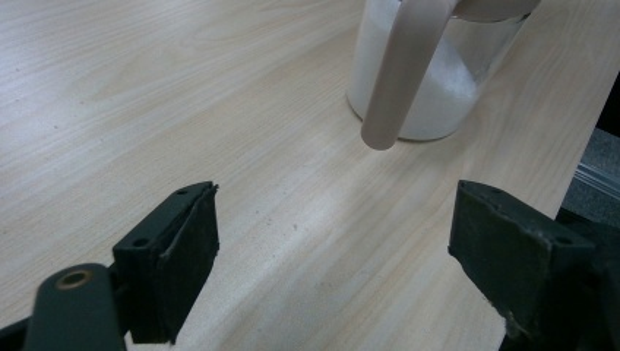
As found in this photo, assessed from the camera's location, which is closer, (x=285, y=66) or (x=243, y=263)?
(x=243, y=263)

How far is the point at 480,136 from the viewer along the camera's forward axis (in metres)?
0.198

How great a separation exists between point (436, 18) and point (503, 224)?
0.240 ft

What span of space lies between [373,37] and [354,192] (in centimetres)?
7.9

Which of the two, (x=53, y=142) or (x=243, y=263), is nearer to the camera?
(x=243, y=263)

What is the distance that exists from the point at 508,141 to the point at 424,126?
64 millimetres

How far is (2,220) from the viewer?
137mm

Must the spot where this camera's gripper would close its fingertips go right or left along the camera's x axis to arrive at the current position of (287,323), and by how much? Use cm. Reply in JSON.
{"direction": "left", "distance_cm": 1.8}

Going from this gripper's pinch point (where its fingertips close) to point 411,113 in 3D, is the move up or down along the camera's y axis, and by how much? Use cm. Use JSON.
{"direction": "up", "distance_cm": 4.1}

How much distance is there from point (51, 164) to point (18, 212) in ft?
0.091

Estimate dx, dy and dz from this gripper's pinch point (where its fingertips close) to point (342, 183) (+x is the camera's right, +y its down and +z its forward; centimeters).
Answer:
(0.8, -0.3, 5.3)

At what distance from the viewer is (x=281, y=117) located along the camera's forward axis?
0.192 m

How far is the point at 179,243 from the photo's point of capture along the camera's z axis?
0.233 feet

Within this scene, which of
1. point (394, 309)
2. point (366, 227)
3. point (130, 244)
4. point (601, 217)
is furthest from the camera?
point (601, 217)

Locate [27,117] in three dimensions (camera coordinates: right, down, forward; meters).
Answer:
(-0.156, -0.032, 0.173)

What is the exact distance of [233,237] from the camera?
0.143 metres

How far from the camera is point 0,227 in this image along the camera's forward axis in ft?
0.444

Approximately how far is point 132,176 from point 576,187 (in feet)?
4.416

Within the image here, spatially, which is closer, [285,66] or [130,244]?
[130,244]

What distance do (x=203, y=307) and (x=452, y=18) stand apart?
154 mm

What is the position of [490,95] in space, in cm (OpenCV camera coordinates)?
(12.9, -5.7, 22.6)

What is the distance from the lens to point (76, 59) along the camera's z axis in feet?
0.680

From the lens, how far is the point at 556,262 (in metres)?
0.062

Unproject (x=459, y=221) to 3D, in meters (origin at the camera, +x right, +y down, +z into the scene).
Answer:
(0.044, 0.013, 0.093)

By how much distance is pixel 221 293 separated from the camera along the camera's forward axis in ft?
0.419

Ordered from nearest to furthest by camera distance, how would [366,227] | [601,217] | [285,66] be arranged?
[366,227]
[285,66]
[601,217]

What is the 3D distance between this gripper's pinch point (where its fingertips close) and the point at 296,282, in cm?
4.5
